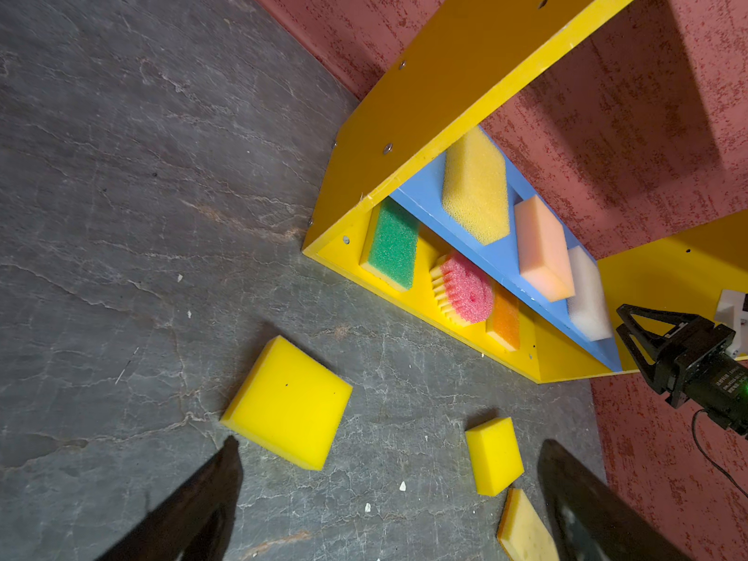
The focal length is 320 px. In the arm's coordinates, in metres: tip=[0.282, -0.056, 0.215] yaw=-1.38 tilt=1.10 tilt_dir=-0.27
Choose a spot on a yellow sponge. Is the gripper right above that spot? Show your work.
Yellow sponge: pixel (285, 410)
Where the gripper would land: (200, 455)
Gap right in the image ≈ 0.048 m
Gap up in the image ≈ 0.029 m
Image right, in the arm's axes = (cos(yaw), sin(yaw)) = (cos(-1.38), sin(-1.38)) = (0.190, -0.982)
Image up, in the arm's axes = (-sin(yaw), cos(yaw)) = (0.982, 0.190)
Move = gap right × image right + gap up × image up = 0.048 × (0.190, -0.982) + 0.029 × (0.982, 0.190) = (0.038, -0.042) m
New position = tip + move = (0.282, -0.056) + (0.038, -0.042) = (0.320, -0.098) m
Distance to move = √(0.038² + (-0.042)²) = 0.057 m
Lined up (within 0.02 m)? 0.057 ≥ 0.02, so no
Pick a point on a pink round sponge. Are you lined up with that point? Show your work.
Pink round sponge: pixel (463, 291)
Where the gripper would land: (200, 455)
Gap right in the image ≈ 0.275 m
Gap up in the image ≈ 0.183 m
Image right, in the arm's axes = (cos(yaw), sin(yaw)) = (cos(-1.38), sin(-1.38)) = (0.190, -0.982)
Image up, in the arm's axes = (-sin(yaw), cos(yaw)) = (0.982, 0.190)
Move = gap right × image right + gap up × image up = 0.275 × (0.190, -0.982) + 0.183 × (0.982, 0.190) = (0.232, -0.235) m
New position = tip + move = (0.282, -0.056) + (0.232, -0.235) = (0.514, -0.291) m
Distance to move = √(0.232² + (-0.235)²) = 0.330 m
Lined up (within 0.02 m)? 0.330 ≥ 0.02, so no
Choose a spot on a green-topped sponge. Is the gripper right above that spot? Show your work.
Green-topped sponge: pixel (391, 239)
Where the gripper would land: (200, 455)
Gap right in the image ≈ 0.158 m
Gap up in the image ≈ 0.223 m
Image right, in the arm's axes = (cos(yaw), sin(yaw)) = (cos(-1.38), sin(-1.38)) = (0.190, -0.982)
Image up, in the arm's axes = (-sin(yaw), cos(yaw)) = (0.982, 0.190)
Move = gap right × image right + gap up × image up = 0.158 × (0.190, -0.982) + 0.223 × (0.982, 0.190) = (0.249, -0.113) m
New position = tip + move = (0.282, -0.056) + (0.249, -0.113) = (0.531, -0.169) m
Distance to move = √(0.249² + (-0.113)²) = 0.273 m
Lined up (within 0.02 m)? 0.273 ≥ 0.02, so no
